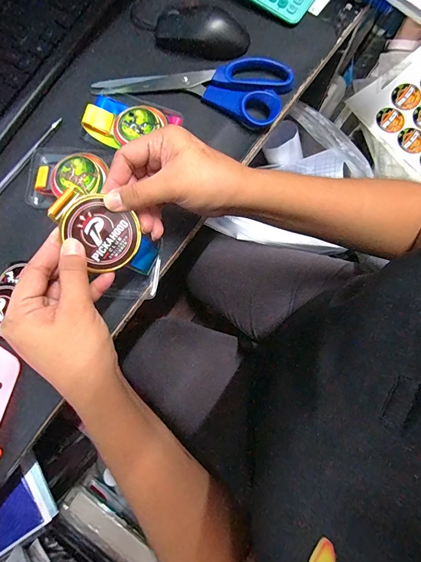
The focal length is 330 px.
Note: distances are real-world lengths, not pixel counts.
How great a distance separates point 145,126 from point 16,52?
176 mm

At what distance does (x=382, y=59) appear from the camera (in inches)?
28.17

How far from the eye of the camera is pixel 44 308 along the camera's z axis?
0.781 feet

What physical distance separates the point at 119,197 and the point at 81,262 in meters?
0.060

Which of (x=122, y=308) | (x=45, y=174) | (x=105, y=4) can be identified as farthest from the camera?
(x=122, y=308)

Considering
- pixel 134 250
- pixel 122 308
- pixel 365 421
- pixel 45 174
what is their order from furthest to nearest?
1. pixel 122 308
2. pixel 45 174
3. pixel 365 421
4. pixel 134 250

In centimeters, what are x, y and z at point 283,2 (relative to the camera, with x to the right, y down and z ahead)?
(9.4, -35.6, 40.5)

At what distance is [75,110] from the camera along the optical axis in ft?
1.260

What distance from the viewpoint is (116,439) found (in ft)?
0.809

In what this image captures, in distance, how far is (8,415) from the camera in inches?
12.36

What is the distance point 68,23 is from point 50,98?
0.338ft

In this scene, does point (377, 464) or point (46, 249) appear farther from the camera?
point (377, 464)

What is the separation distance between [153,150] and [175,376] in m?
0.385

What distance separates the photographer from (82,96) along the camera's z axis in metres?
0.387

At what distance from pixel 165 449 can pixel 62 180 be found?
0.947ft

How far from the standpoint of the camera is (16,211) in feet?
1.169

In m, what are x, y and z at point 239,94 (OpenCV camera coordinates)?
(0.034, -0.220, 0.376)

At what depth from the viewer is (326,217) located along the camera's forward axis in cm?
30.9

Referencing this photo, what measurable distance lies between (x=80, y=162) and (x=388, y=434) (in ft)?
1.352

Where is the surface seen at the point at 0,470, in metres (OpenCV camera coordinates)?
(-0.195, 0.176, 0.309)

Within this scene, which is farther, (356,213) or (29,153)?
(29,153)

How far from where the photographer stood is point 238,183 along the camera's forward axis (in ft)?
0.882

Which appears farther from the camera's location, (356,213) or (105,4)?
(105,4)
